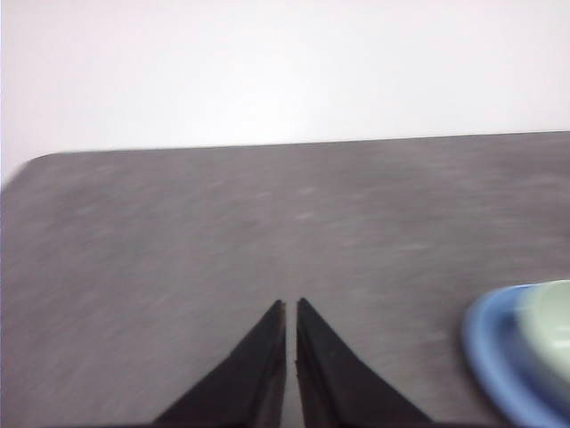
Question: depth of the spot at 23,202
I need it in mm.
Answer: 552 mm

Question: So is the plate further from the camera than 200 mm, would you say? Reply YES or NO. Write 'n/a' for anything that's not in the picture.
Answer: YES

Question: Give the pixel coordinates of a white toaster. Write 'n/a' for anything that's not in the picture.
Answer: n/a

